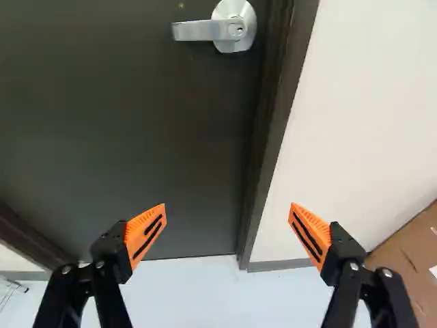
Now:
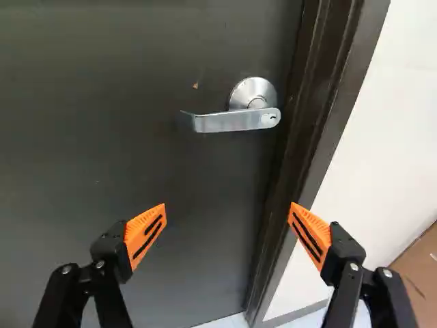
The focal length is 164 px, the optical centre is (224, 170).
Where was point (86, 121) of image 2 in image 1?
[99, 37]
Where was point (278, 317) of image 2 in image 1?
[262, 262]
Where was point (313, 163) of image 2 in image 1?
[280, 81]
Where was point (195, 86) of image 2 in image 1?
[181, 6]
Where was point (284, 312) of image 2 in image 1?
[271, 259]
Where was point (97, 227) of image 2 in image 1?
[111, 138]
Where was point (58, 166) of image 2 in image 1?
[81, 77]
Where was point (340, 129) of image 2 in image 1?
[304, 44]
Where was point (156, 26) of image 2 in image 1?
out of view
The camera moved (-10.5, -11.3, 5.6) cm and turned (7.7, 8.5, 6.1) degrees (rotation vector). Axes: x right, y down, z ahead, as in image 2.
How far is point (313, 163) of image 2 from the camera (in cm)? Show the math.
Match in image 1: (280, 81)
Lens distortion: small
Corrected for the turn = (280, 81) rotated by (-7.7, -8.5, -6.1) degrees = (244, 106)
Shift in x = 244 - 313 = -69 px
Pixels from centre = 244 - 224 = 20 px
Depth = (focal length * move right - pixels from centre * move ahead) / shift = (164 * (-10.5) - 20 * 5.6) / (-69) = (-1722 - 112) / (-69) = -1834 / (-69) = 26.6 cm
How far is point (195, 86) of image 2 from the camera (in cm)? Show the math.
Match in image 1: (181, 6)
Lens distortion: small
Corrected for the turn = (181, 6) rotated by (-7.7, -8.5, -6.1) degrees = (145, 44)
Shift in x = 145 - 195 = -50 px
Pixels from centre = 145 - 224 = -79 px
Depth = (focal length * move right - pixels from centre * move ahead) / shift = (164 * (-10.5) - (-79) * 5.6) / (-50) = (-1722 - (-442.4)) / (-50) = -1279.6 / (-50) = 25.6 cm
